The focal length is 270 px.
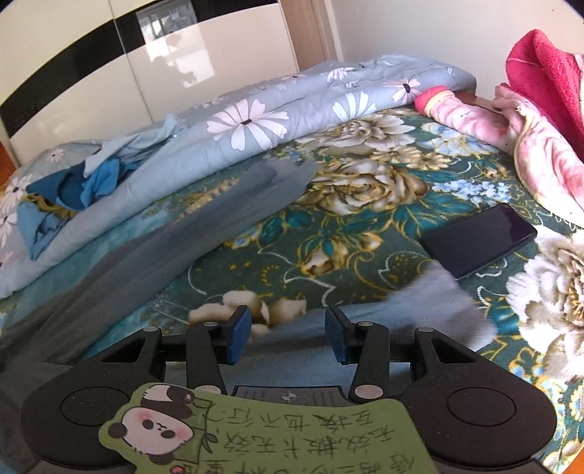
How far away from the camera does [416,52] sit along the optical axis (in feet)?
5.648

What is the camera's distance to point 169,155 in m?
0.568

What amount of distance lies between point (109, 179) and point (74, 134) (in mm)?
1348

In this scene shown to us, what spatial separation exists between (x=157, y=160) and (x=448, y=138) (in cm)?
64.4

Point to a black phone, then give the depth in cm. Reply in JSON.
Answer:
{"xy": [478, 240], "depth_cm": 26.6}

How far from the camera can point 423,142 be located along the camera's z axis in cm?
47.0

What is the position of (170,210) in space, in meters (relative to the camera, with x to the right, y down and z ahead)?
(-0.244, -0.080, 0.523)

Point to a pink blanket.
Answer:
(540, 146)

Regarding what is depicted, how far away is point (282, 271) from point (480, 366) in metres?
0.270

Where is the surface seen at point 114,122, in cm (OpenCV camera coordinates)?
(-114.2, -82.9, 138.6)

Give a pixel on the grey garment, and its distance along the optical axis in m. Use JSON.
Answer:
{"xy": [204, 218], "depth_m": 0.456}

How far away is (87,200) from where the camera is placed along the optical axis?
55.7cm

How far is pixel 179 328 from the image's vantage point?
0.296m

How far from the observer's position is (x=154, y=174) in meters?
0.546

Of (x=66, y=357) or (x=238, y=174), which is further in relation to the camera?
(x=238, y=174)

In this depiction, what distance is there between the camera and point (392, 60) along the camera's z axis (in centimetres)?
76.3

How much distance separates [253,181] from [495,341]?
462mm

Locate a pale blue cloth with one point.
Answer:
[420, 306]

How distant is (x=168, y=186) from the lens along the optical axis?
55.9cm

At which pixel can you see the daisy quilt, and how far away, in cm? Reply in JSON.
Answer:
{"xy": [277, 109], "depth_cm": 60.5}

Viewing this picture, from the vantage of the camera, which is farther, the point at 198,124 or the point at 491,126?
the point at 198,124

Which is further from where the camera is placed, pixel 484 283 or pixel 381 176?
pixel 381 176
